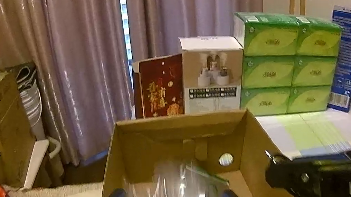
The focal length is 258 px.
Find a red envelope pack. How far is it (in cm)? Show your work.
Pixel: (161, 91)
Opposite edges: (135, 87), (183, 85)
Span in pixels = sqrt((183 - 135)**2 + (87 - 85)**2) = 48 px
Actual span ~ 10.5 cm
Distance = focal length * actual span / span in pixels = 258 * 10.5 / 48 = 56.4 cm
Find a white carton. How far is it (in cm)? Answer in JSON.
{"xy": [210, 74], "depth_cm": 54.3}
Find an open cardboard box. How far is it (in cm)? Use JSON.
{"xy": [252, 133], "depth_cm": 37.6}
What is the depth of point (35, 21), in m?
1.173
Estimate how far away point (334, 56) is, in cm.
53.2
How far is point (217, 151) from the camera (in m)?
0.424
